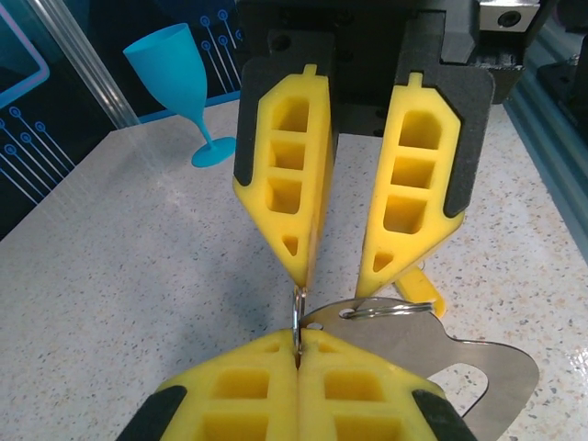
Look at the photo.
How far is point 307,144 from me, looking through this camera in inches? 4.1 inches
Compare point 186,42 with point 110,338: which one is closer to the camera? Point 110,338
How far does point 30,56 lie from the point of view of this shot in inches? 25.0 inches
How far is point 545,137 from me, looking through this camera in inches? 13.2 inches
